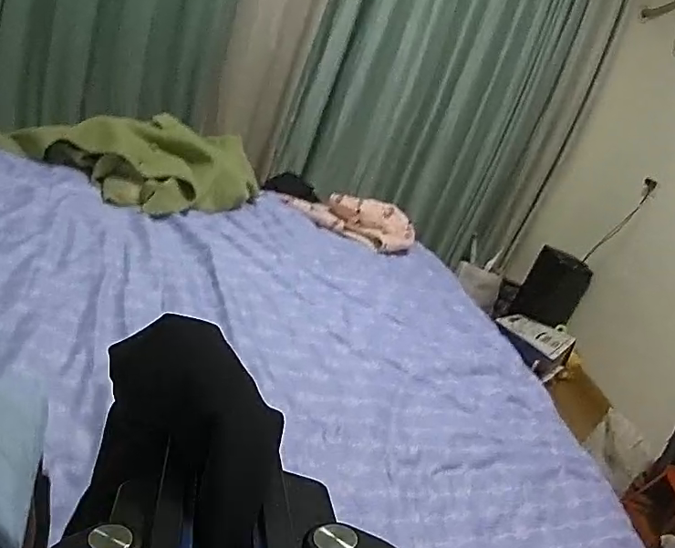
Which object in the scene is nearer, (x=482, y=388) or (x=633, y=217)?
(x=482, y=388)

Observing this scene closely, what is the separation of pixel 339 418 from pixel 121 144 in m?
0.912

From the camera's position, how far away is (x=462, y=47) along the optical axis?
251.4cm

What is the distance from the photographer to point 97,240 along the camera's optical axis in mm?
1082

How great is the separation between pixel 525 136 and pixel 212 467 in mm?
3101

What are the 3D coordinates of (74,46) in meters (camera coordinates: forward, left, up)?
(1.990, 1.041, 0.960)

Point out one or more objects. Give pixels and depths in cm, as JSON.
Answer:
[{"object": "bed", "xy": [320, 326], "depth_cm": 115.3}]

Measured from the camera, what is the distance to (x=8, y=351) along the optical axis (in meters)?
0.709

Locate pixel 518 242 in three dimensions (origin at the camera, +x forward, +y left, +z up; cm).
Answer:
(319.0, -107.4, 18.8)

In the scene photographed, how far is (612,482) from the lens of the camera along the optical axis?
211.8 centimetres

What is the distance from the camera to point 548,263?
9.599 feet

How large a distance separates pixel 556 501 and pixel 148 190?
1168mm

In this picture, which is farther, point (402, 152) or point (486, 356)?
point (402, 152)

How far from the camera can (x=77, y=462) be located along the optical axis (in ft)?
2.020

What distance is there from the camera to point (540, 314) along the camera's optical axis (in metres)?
2.947

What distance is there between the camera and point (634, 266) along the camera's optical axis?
8.961 ft

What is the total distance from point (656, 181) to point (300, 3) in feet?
6.666

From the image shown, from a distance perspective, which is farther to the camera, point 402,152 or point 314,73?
point 402,152
